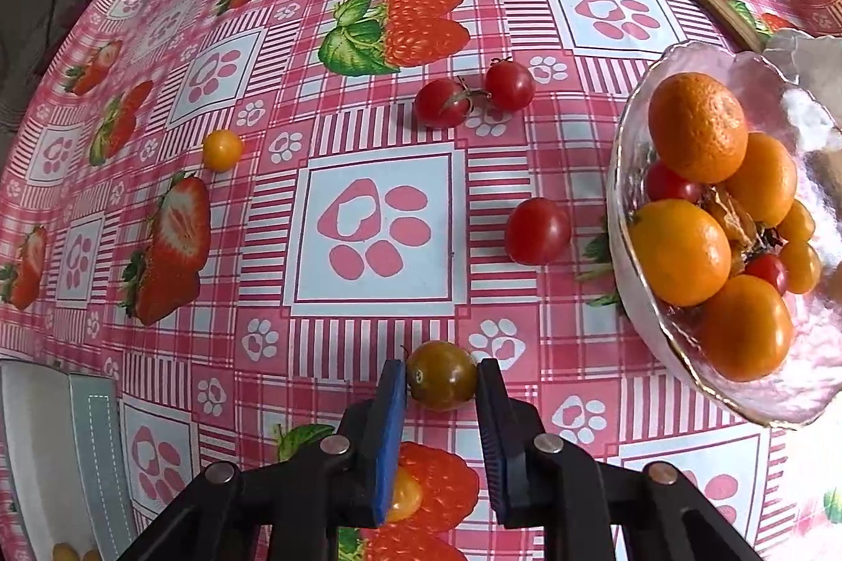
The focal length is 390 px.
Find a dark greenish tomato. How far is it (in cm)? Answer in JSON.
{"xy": [442, 374], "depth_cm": 11.1}
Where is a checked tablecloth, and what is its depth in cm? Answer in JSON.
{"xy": [380, 223], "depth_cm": 15.3}
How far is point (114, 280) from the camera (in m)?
0.18
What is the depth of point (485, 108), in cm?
15.7
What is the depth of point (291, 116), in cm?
17.7
